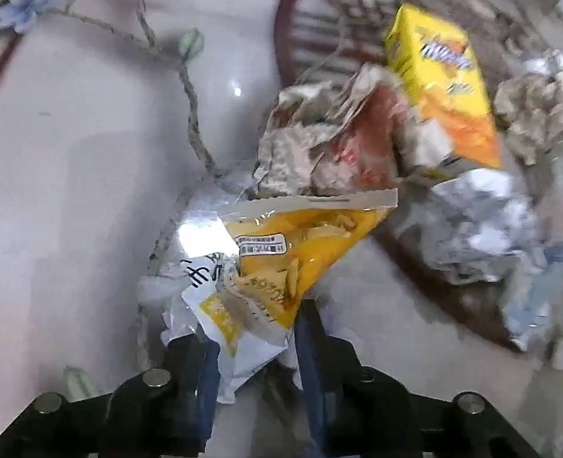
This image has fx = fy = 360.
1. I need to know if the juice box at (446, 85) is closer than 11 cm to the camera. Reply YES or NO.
NO
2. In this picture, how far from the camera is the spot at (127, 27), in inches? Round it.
8 in
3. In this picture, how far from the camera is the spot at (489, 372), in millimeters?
170 mm
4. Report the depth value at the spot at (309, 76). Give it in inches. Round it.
8 in
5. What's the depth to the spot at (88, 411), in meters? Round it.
0.07 m
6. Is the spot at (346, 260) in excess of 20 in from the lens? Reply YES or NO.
NO
